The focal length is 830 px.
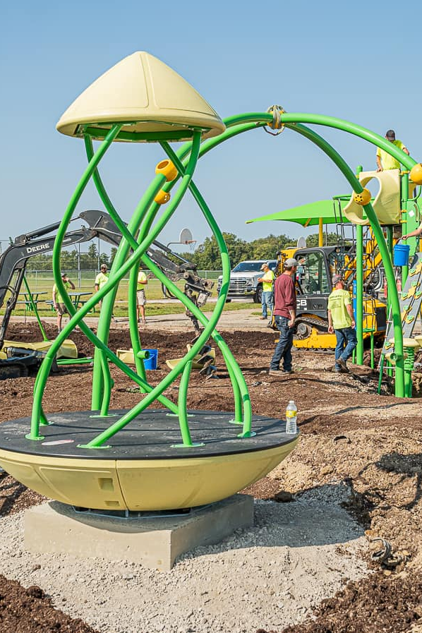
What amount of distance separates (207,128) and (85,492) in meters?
2.58

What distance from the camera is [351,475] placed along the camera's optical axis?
24.8ft

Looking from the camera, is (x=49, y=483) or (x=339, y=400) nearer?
(x=49, y=483)

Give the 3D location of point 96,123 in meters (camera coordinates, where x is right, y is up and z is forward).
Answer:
(-0.78, 1.31, 5.65)

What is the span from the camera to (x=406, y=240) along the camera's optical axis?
1334 cm

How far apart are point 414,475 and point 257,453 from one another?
2531 mm

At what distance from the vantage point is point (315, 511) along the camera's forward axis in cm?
677

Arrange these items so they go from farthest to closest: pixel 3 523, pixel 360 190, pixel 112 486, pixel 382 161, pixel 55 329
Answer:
1. pixel 55 329
2. pixel 382 161
3. pixel 360 190
4. pixel 3 523
5. pixel 112 486

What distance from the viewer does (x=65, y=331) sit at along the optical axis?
217 inches

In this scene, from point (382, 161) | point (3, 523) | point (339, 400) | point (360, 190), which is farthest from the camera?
point (382, 161)

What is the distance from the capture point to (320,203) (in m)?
20.1

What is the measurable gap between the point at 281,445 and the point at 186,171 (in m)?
1.95

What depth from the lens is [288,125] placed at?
27.9 feet

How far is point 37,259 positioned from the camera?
47.9 m

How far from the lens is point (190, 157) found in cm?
563

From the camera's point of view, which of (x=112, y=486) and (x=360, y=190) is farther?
(x=360, y=190)

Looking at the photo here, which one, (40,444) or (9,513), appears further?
(9,513)

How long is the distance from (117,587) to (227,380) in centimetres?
928

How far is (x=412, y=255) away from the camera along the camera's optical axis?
13.7 meters

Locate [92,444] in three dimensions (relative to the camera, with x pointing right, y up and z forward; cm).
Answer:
(-77, -83, 549)

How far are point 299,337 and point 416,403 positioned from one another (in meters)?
9.51

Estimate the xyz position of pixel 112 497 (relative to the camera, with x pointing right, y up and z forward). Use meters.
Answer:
(-0.63, -1.16, 5.43)

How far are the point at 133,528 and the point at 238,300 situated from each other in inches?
1516
